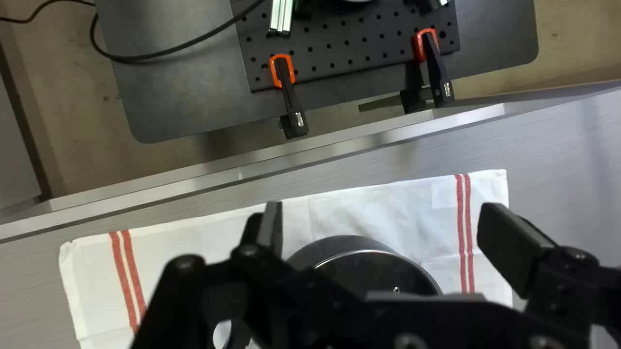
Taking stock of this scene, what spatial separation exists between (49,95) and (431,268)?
1519mm

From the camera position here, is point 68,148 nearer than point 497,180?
No

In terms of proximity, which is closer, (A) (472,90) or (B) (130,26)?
(B) (130,26)

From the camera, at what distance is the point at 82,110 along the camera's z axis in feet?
4.650

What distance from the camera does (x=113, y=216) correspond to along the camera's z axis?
1.644 feet

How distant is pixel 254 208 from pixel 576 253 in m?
0.454

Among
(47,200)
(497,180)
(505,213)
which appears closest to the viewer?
(505,213)

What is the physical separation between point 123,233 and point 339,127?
115.4 cm

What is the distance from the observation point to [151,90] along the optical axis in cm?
47.0

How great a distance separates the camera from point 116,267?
1.667 ft

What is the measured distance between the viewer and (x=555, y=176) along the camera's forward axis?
0.629m

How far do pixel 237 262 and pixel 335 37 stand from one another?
0.444 meters

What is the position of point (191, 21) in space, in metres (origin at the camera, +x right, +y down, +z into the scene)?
(-0.156, -0.201, 0.469)

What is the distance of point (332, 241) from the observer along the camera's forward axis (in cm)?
51.0

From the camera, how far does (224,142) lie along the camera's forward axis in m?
1.516

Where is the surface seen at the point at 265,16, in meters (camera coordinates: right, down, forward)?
(-0.060, -0.210, 0.476)

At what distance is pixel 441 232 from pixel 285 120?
316 millimetres

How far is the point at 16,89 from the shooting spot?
4.389 feet

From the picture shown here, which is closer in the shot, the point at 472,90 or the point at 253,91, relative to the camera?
the point at 253,91

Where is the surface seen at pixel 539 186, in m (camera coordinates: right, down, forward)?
(0.401, 0.021, 0.625)

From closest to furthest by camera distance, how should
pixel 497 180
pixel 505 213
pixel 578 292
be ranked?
1. pixel 578 292
2. pixel 505 213
3. pixel 497 180

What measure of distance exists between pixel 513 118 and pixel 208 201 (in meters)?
0.511

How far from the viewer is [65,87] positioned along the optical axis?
1.395 meters
